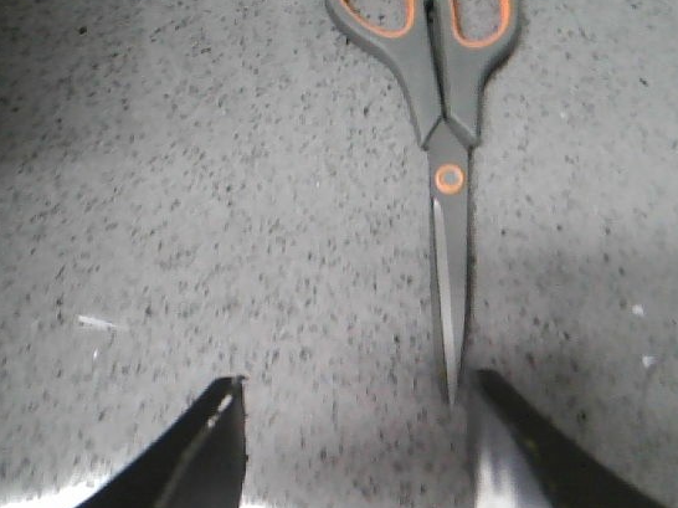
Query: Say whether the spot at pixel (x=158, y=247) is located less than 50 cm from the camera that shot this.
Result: Yep.
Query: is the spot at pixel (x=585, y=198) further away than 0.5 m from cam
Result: Nope.
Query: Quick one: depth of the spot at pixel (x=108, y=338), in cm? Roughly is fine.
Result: Approx. 23 cm.
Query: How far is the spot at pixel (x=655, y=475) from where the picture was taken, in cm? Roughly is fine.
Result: Approx. 21 cm.
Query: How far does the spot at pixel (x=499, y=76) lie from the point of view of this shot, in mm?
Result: Approx. 250 mm.
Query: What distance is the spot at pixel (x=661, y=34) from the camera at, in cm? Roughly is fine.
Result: Approx. 25 cm.
